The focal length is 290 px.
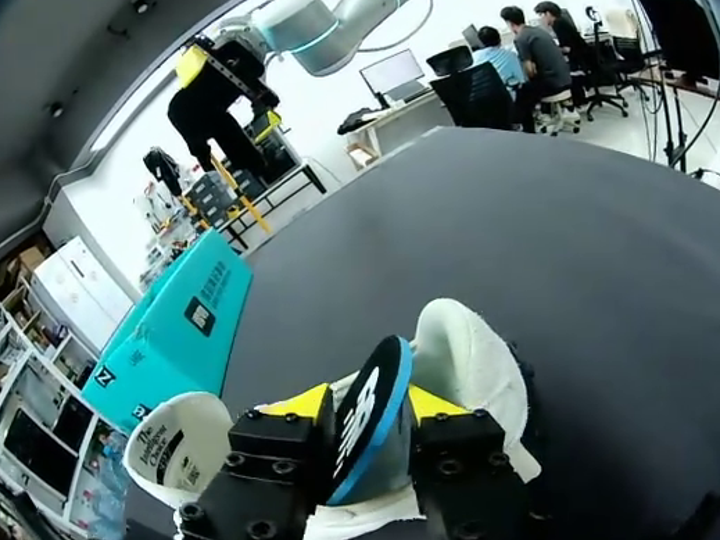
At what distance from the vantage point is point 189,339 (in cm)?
37.4

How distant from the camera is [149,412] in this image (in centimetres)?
34.6

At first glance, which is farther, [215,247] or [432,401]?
[215,247]

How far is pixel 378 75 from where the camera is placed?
98.47 inches

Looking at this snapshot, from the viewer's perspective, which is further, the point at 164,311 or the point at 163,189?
the point at 163,189

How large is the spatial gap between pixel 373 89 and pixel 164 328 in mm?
2953

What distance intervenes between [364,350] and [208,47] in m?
0.363

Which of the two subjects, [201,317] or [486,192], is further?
[201,317]

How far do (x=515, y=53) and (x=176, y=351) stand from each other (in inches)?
111.63

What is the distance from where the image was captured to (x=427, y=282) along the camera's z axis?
315 mm

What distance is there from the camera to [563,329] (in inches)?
7.06

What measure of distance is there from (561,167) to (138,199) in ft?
12.793

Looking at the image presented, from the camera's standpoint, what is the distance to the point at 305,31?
34.0 cm

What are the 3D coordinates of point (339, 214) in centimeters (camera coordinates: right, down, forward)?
(-4.8, -12.8, 67.0)

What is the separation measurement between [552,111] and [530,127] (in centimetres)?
37.1

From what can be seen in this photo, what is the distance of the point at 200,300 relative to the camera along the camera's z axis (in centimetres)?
44.8

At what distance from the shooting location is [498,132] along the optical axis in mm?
556

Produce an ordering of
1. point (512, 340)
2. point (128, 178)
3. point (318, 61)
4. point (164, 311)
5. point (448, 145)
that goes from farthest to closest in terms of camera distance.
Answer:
1. point (128, 178)
2. point (448, 145)
3. point (318, 61)
4. point (164, 311)
5. point (512, 340)

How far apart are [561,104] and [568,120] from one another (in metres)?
0.156

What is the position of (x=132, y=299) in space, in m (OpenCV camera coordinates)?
(-2.553, 0.312, 2.548)

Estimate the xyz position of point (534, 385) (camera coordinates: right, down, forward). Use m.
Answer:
(0.120, 0.079, 0.165)

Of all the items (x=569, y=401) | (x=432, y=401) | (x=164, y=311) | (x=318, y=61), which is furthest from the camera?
(x=318, y=61)

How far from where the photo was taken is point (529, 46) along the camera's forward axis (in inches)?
62.50
